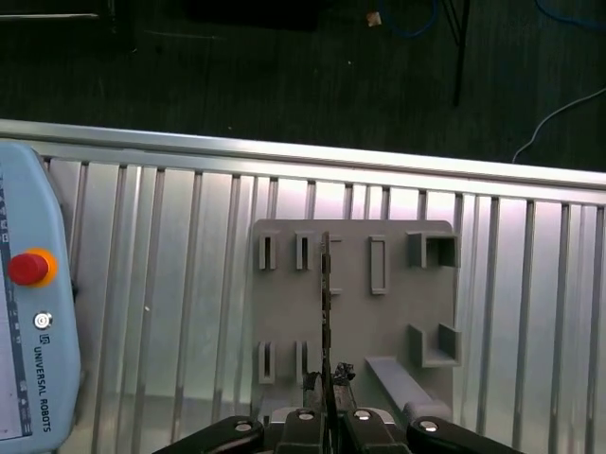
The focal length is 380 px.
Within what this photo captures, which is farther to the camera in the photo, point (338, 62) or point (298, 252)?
point (338, 62)

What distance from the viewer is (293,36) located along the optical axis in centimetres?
122.5

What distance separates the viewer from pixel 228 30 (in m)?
1.217

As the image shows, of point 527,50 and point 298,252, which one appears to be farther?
point 527,50

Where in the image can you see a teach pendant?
(29, 313)

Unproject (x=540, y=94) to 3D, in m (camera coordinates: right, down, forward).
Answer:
(0.814, -0.472, 1.266)

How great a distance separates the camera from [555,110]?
1266mm

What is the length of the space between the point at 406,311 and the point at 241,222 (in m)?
0.193

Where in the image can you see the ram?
(327, 293)

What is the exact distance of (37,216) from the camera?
34.9 centimetres

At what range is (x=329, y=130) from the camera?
3.978 ft

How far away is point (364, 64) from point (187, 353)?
1.132 metres

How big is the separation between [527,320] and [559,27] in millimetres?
1363

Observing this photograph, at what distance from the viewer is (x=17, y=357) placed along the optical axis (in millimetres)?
348

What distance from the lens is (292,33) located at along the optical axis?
1225 millimetres

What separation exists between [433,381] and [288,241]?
0.681ft

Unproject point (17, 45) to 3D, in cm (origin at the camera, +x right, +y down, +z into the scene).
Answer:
(-92.2, -60.5, 120.5)

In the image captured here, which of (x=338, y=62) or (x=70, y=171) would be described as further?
(x=338, y=62)

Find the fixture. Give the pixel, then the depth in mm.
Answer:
[398, 284], 386 mm

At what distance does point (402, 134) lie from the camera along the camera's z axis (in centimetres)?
122.3
